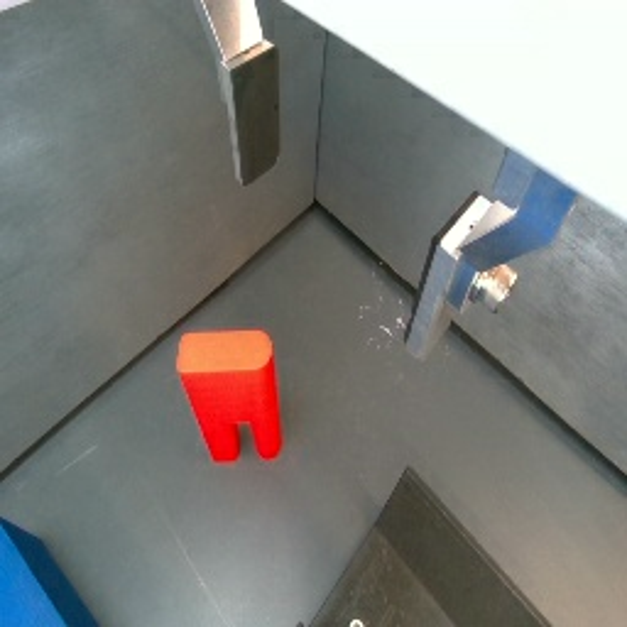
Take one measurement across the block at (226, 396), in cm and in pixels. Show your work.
Physical span ≈ 5.0 cm
Endpoints: (190, 400), (275, 392)
Span in the image = √((275 - 190)² + (400 - 392)²) = 85 px
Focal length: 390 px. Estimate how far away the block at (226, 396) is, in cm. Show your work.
Distance = focal length · physical span / span in the image = 390 · 5.0 / 85 = 22.9 cm
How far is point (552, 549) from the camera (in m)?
0.26
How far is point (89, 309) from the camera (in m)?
0.30
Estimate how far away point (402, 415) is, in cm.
30.6
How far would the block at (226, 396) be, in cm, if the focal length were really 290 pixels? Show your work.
Distance = focal length · physical span / span in the image = 290 · 5.0 / 85 = 17.1 cm
